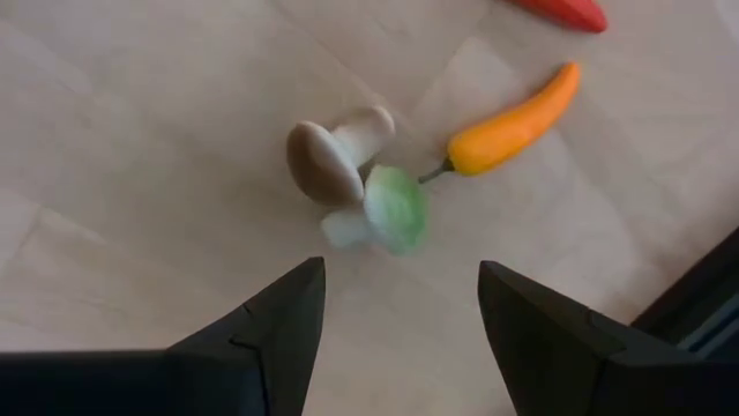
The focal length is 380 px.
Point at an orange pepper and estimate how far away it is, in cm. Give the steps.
Pixel: (491, 142)
Edge pixels: (453, 166), (578, 85)
Apparent size = √((578 − 453)² + (166 − 85)²) = 149 px
Actual size ≈ 4.8 cm
Distance from the camera = focal length × actual size / apparent size = 380 × 4.8 / 149 = 12.2 cm
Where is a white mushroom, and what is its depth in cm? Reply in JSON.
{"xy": [327, 154], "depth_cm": 9.8}
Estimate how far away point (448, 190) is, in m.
0.131
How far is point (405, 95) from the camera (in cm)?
11.7
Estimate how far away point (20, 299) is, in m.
0.125
